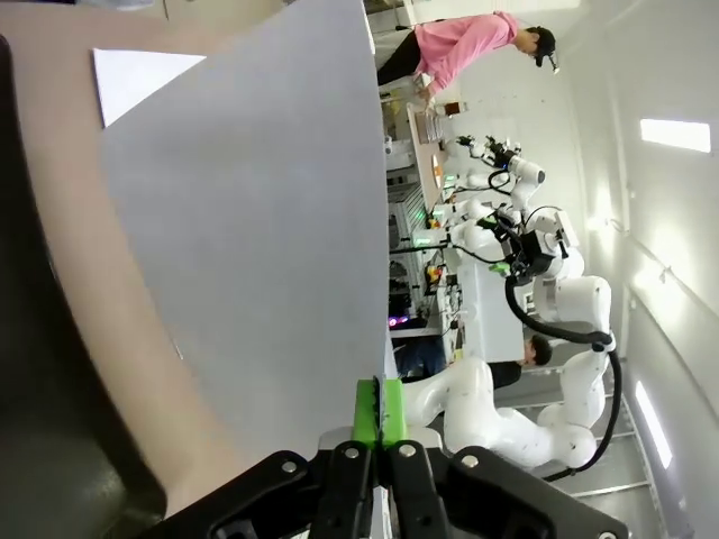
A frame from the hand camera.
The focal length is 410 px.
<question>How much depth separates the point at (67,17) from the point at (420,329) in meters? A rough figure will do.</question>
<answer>2.4</answer>
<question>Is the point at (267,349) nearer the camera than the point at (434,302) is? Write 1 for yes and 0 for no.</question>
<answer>1</answer>
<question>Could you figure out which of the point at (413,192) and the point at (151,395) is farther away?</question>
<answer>point at (413,192)</answer>
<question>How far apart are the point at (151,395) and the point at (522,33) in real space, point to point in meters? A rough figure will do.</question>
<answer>2.6</answer>
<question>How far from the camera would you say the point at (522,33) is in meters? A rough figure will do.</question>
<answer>2.0</answer>
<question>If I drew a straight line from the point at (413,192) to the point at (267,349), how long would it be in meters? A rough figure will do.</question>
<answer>2.5</answer>
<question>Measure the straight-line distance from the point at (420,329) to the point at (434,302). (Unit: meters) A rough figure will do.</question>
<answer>0.2</answer>
